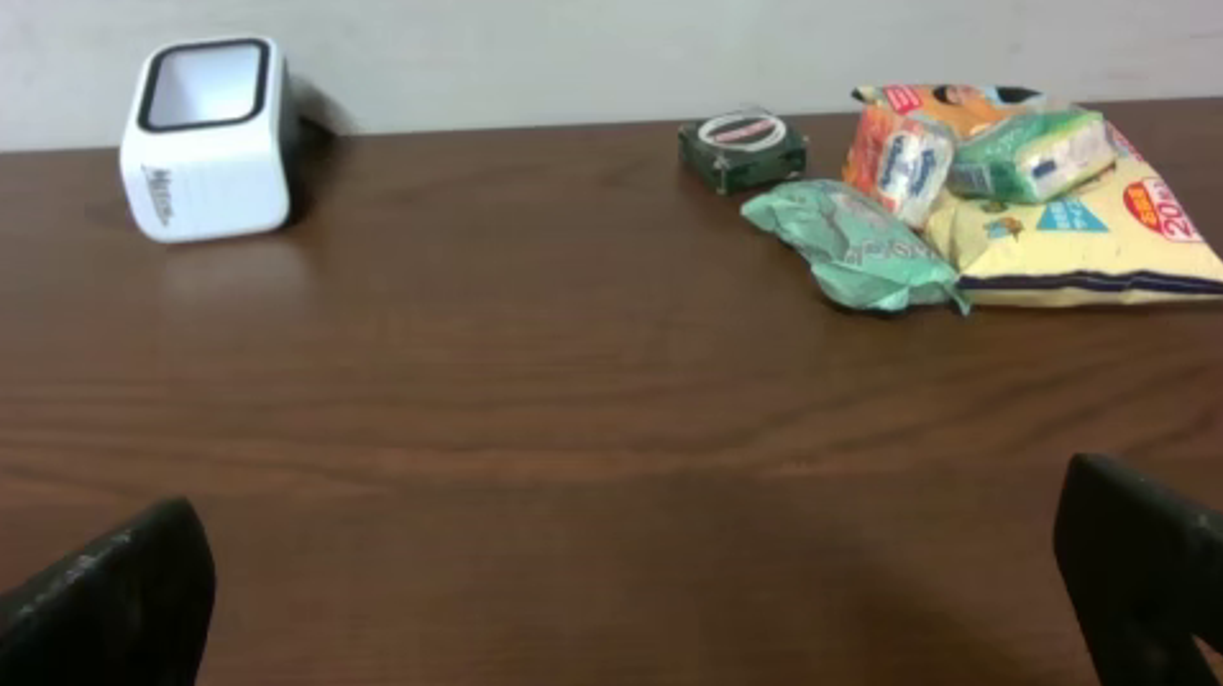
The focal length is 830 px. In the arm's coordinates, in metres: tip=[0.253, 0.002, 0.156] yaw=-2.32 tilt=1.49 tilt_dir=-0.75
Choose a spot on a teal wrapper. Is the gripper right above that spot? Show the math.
Teal wrapper: pixel (848, 244)
Where the gripper would land: below the picture
Error right in the picture ~ 0.111 m
Error up in the picture ~ 0.288 m
Picture right, in the arm's axes = (cos(yaw), sin(yaw)) = (cos(-2.32), sin(-2.32)) = (-0.681, -0.732)
Picture up, in the arm's axes = (-sin(yaw), cos(yaw)) = (0.732, -0.681)
Move = error right * picture right + error up * picture up = 0.111 * (-0.681, -0.732) + 0.288 * (0.732, -0.681) = (0.135, -0.277) m
New position = tip + move = (0.253, 0.002) + (0.135, -0.277) = (0.388, -0.275) m
Length of the move = sqrt(0.135**2 + (-0.277)**2) = 0.308 m
Lined up (within 0.02 m)? 0.308 >= 0.02, so no
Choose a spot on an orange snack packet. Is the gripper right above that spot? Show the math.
Orange snack packet: pixel (904, 165)
Where the gripper would land: below the picture
Error right in the picture ~ 0.149 m
Error up in the picture ~ 0.332 m
Picture right, in the arm's axes = (cos(yaw), sin(yaw)) = (cos(-2.32), sin(-2.32)) = (-0.681, -0.732)
Picture up, in the arm's axes = (-sin(yaw), cos(yaw)) = (0.732, -0.681)
Move = error right * picture right + error up * picture up = 0.149 * (-0.681, -0.732) + 0.332 * (0.732, -0.681) = (0.142, -0.335) m
New position = tip + move = (0.253, 0.002) + (0.142, -0.335) = (0.395, -0.333) m
Length of the move = sqrt(0.142**2 + (-0.335)**2) = 0.364 m
Lined up (within 0.02 m)? 0.364 >= 0.02, so no
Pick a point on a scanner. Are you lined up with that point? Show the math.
Scanner: pixel (211, 139)
Where the gripper would land: below the picture
Error right in the picture ~ -0.223 m
Error up in the picture ~ 0.360 m
Picture right, in the arm's axes = (cos(yaw), sin(yaw)) = (cos(-2.32), sin(-2.32)) = (-0.681, -0.732)
Picture up, in the arm's axes = (-sin(yaw), cos(yaw)) = (0.732, -0.681)
Move = error right * picture right + error up * picture up = -0.223 * (-0.681, -0.732) + 0.360 * (0.732, -0.681) = (0.415, -0.082) m
New position = tip + move = (0.253, 0.002) + (0.415, -0.082) = (0.668, -0.080) m
Length of the move = sqrt(0.415**2 + (-0.082)**2) = 0.423 m
Lined up (within 0.02 m)? 0.423 >= 0.02, so no
